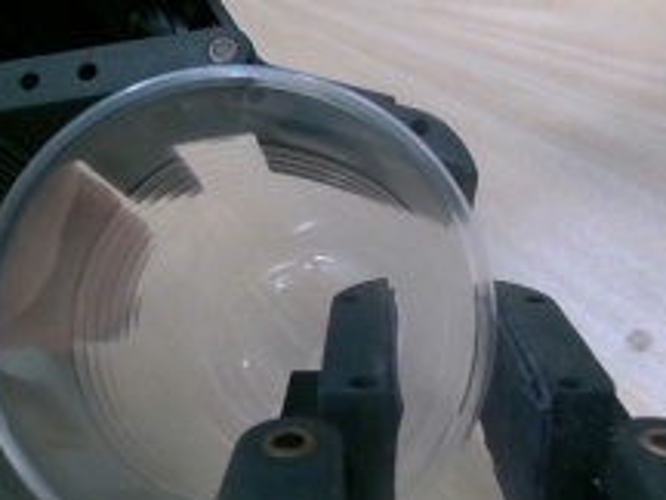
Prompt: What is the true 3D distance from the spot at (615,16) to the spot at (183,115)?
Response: Best guess: 19.7 centimeters.

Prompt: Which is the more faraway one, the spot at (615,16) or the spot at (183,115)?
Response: That's the spot at (615,16).

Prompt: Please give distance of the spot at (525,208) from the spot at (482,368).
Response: My estimate is 12.9 centimeters.

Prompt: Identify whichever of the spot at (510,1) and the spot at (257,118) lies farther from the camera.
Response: Probably the spot at (510,1).

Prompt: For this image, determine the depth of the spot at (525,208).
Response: Roughly 21.4 centimeters.

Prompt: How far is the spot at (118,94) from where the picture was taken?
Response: About 9.0 centimeters.

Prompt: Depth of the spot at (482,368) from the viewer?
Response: About 9.5 centimeters from the camera.

